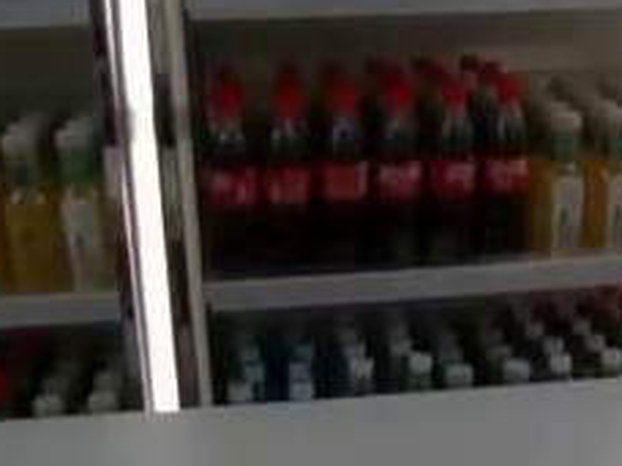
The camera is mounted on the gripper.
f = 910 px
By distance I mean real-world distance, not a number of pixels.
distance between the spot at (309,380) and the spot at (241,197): 0.276 m
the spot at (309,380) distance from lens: 1.237 m
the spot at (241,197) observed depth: 1.144 m
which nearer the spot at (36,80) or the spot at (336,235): The spot at (336,235)
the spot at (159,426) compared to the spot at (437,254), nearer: The spot at (159,426)
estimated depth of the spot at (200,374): 1.118 m
